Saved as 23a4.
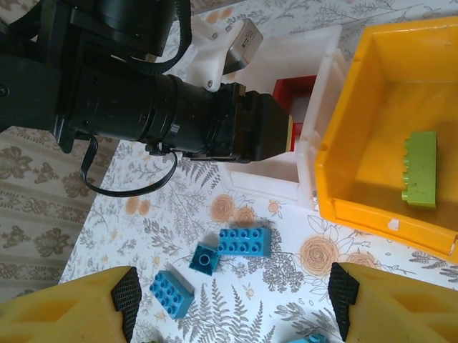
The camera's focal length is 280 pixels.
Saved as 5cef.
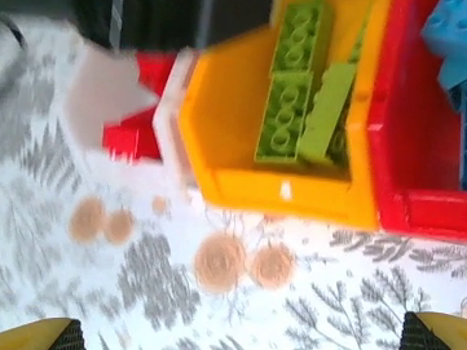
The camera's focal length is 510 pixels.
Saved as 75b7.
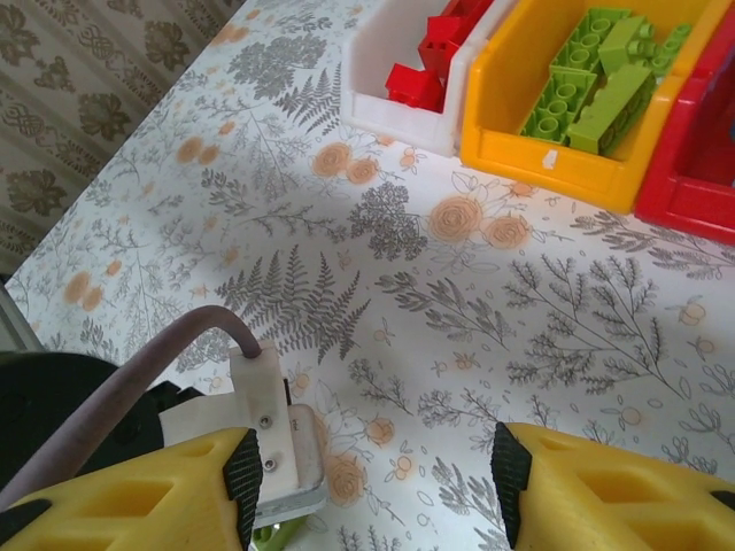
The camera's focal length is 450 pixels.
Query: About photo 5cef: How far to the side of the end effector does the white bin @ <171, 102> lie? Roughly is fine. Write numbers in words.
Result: left four centimetres
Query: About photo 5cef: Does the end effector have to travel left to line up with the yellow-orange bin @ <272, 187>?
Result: no
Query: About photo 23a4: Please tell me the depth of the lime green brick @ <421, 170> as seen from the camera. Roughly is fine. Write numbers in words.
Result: twenty-three centimetres
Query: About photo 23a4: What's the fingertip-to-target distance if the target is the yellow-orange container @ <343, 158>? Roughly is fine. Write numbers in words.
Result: twenty centimetres
